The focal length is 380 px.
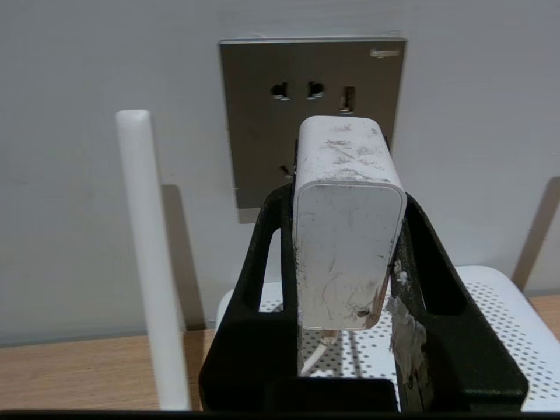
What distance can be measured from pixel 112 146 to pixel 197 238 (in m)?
0.074

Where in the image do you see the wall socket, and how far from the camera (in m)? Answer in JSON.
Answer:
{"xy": [259, 116], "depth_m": 0.199}

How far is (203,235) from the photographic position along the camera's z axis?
24.8 centimetres

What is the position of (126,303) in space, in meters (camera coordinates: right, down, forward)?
(-0.107, 0.065, 0.271)

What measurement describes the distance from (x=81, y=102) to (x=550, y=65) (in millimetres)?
264

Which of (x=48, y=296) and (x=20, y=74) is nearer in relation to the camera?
(x=20, y=74)

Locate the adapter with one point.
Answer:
[348,234]

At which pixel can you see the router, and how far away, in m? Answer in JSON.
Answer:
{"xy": [515, 327], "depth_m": 0.219}

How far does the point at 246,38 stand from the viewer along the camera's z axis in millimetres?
193

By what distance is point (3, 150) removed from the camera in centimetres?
21.2

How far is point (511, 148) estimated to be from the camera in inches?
9.41

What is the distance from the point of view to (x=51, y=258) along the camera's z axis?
0.813 ft

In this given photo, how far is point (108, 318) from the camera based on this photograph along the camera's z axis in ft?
0.912

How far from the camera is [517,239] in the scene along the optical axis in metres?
0.276

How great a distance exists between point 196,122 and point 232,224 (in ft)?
0.227

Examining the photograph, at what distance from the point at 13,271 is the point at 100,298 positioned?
54mm

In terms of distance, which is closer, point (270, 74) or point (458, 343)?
point (458, 343)

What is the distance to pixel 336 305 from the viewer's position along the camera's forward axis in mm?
114

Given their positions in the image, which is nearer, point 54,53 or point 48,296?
point 54,53

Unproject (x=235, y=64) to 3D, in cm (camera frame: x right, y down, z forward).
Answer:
(-2.1, -7.1, 18.8)
